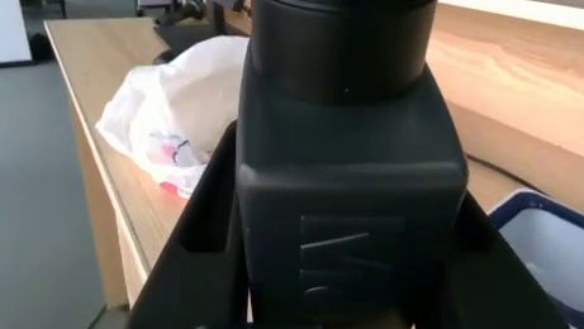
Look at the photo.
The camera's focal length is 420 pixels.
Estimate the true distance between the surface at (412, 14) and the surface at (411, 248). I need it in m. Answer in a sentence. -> Between the surface at (412, 14) and the surface at (411, 248), the distance is 0.039m.
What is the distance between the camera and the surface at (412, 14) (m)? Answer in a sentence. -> The distance from the camera to the surface at (412, 14) is 0.064m.
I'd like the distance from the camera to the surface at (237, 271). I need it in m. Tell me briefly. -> The depth of the surface at (237, 271) is 0.077m.
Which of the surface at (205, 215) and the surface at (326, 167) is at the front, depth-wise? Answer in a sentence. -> Looking at the surface at (205, 215) and the surface at (326, 167), the camera sits closer to the surface at (326, 167).
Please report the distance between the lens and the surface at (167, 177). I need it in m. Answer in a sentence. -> The distance from the camera to the surface at (167, 177) is 0.356m.
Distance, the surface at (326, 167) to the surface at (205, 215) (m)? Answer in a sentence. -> Taking depth into account, the surface at (326, 167) and the surface at (205, 215) are 0.035m apart.
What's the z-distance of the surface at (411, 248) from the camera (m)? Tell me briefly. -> The camera depth at the surface at (411, 248) is 0.072m.
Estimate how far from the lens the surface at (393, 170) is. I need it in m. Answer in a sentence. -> The distance from the camera to the surface at (393, 170) is 0.064m.
